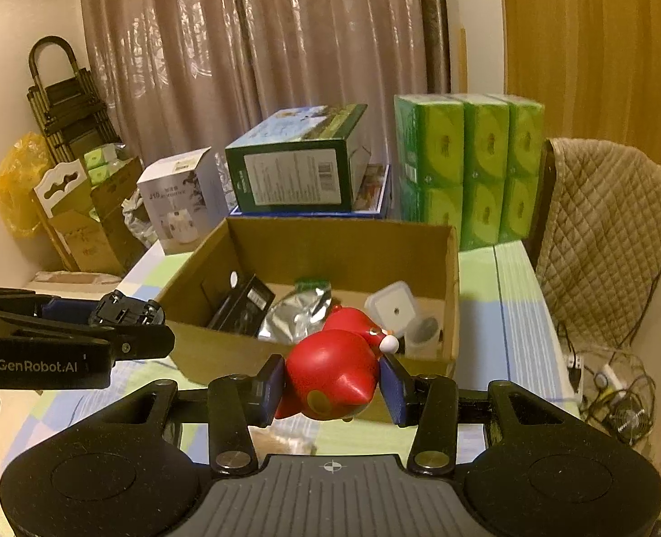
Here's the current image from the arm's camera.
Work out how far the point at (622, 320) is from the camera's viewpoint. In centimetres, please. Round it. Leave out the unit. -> 63
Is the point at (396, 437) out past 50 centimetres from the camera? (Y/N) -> N
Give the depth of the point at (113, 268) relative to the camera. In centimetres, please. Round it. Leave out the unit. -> 118
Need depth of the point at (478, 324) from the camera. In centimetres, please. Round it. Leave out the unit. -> 44
